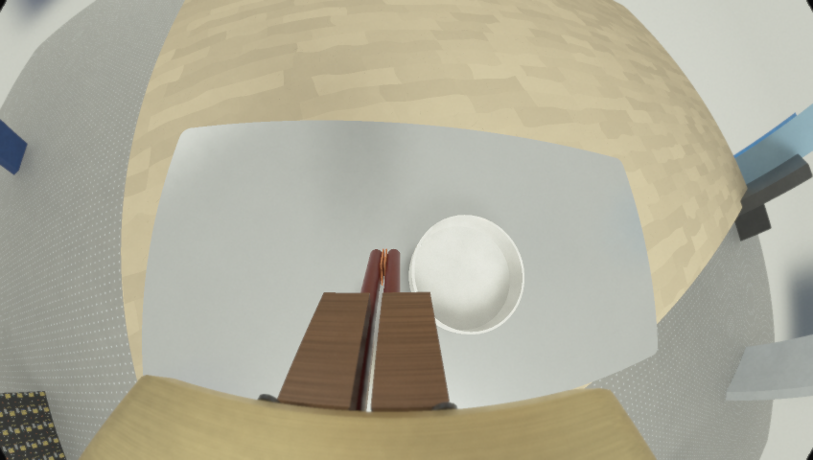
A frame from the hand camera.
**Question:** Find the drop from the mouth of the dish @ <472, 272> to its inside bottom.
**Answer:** about 1.9 centimeters

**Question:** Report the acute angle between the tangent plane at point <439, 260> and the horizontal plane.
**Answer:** about 0 degrees

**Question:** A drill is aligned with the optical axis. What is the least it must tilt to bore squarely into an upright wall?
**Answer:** about 70 degrees

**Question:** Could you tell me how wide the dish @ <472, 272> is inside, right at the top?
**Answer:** about 8.8 centimeters

